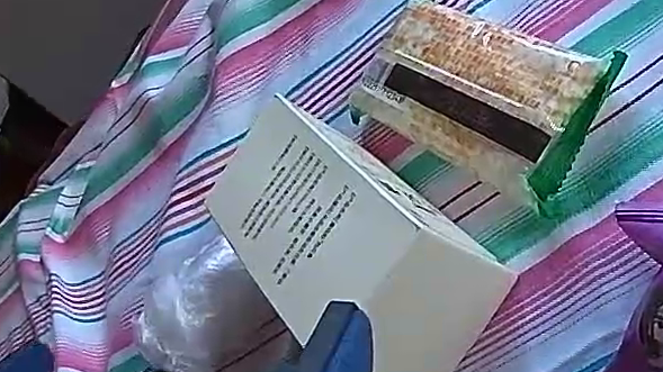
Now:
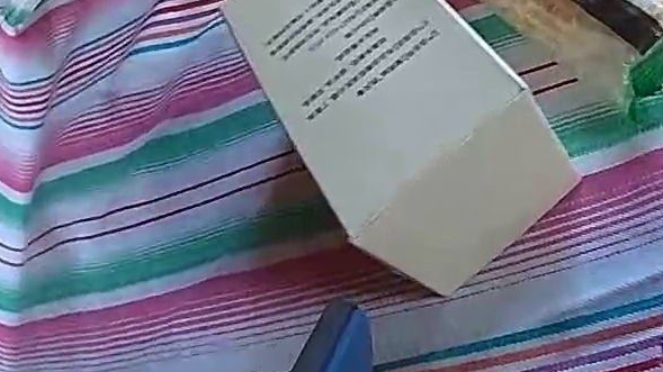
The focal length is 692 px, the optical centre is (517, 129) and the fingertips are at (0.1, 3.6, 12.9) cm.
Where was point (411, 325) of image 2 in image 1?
out of view
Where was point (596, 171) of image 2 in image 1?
[527, 268]
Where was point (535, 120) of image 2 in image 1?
[449, 245]
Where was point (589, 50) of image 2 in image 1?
[496, 167]
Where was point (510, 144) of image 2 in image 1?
[433, 269]
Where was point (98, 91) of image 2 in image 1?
[142, 280]
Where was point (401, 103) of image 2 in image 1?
[338, 258]
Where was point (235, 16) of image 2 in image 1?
[216, 207]
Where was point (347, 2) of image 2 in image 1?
[290, 182]
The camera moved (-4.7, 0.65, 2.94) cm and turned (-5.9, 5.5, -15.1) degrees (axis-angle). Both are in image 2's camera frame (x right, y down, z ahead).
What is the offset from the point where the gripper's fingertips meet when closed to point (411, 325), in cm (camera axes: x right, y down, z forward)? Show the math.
In image 1: out of view, so can't triangulate
Depth ≈ 18.4 cm
Right of the camera ≈ -2.9 cm
Down from the camera ≈ 5.4 cm
From the fingertips = (right, down, depth) - fingertips = (-2.9, 5.4, 18.4) - (0.1, 3.6, 12.9) = (-3.0, 1.8, 5.5) cm
Between the fingers? no
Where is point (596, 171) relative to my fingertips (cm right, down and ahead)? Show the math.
In image 1: (527, 268)
Lens distortion: small
Corrected for the turn = (527, 268) rotated by (5.9, -5.5, 15.1) degrees = (435, 186)
Shift in x = 435 - 596 = -161 px
Pixels from centre = 435 - 517 = -82 px
Depth = (focal length × move right - pixels from centre × move ahead) / shift = (692 × (-4.7) - (-82) × 2.94) / (-161) = (-3252.4 - (-241.08)) / (-161) = -3011.32 / (-161) = 18.7 cm
Right of the camera = (x - centre x) × depth / focal length = (596 - 517) × 18.7 / 692 = 2.1 cm
Down from the camera = (y - centre y) × depth / focal length = (171 - 129) × 18.7 / 692 = 1.1 cm
From the fingertips = (right, down, depth) - fingertips = (2.1, 1.1, 18.7) - (0.1, 3.6, 12.9) = (2.0, -2.5, 5.8) cm
Between the fingers? no
